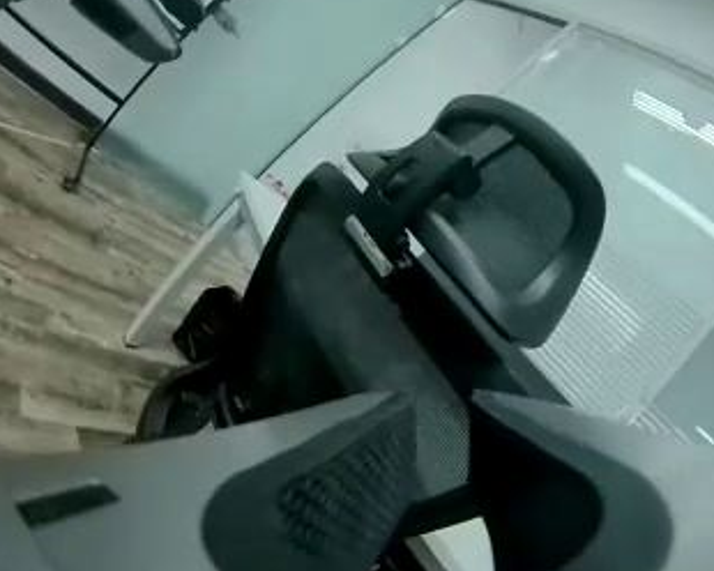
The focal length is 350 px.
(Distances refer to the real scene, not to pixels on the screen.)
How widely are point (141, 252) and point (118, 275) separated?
26.0 centimetres

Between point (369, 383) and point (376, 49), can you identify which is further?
point (376, 49)

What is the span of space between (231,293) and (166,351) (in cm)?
36.3

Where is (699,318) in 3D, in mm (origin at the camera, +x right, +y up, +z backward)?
(1024, -153, -757)

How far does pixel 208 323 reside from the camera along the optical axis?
144.6cm

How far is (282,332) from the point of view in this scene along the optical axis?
53.7 centimetres

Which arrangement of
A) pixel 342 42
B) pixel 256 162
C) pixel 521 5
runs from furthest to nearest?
pixel 256 162 → pixel 342 42 → pixel 521 5

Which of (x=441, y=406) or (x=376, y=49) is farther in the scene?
(x=376, y=49)

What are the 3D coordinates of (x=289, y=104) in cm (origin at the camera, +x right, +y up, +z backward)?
(-48.3, 114.7, -209.8)

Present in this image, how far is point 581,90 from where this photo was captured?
1.172 metres

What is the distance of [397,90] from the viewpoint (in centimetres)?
195.5

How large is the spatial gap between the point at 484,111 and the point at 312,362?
38.4 cm

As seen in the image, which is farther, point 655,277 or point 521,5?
point 521,5

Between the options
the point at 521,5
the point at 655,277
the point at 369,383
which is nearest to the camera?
the point at 369,383

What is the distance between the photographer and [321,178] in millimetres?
502

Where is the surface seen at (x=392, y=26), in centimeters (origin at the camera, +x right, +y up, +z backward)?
(16.5, 172.1, -193.4)

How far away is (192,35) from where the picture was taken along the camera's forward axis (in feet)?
5.315

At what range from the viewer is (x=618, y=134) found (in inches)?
40.80

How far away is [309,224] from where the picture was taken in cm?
50.8

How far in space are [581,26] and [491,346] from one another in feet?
6.457

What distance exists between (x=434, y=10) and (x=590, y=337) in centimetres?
234.6

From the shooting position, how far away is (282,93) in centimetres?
203.2

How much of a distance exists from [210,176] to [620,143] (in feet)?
7.773
